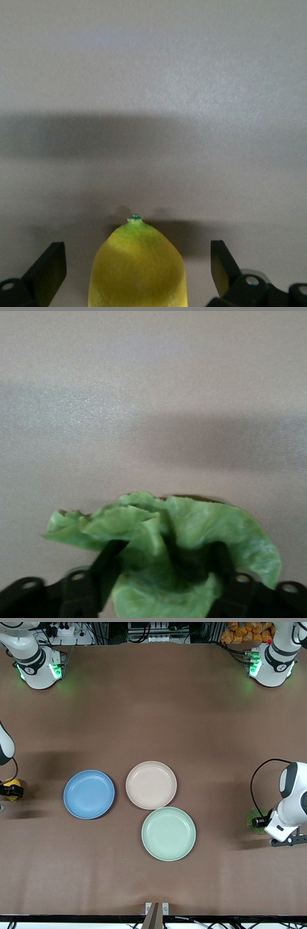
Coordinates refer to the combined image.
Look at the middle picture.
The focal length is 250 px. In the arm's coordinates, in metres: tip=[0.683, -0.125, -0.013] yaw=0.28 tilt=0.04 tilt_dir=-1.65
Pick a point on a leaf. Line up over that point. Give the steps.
Leaf: at (193, 524)
Spot straight below the gripper: (167, 561)
Error right in the image ~ 0.018 m
Error up in the image ~ 0.033 m
Image right, in the arm's axes = (cos(yaw), sin(yaw)) = (cos(0.28), sin(0.28)) = (0.961, 0.276)
Image up, in the arm's axes = (-sin(yaw), cos(yaw)) = (-0.276, 0.961)
Move = error right * image right + error up * image up = 0.018 * (0.961, 0.276) + 0.033 * (-0.276, 0.961) = (0.008, 0.037) m
Goal = tip + move = (0.683, -0.125) + (0.008, 0.037) = (0.691, -0.088) m
Length of the move = sqrt(0.008**2 + 0.037**2) = 0.038 m
Already lined up (within 0.02 m)? 0.038 >= 0.02, so no
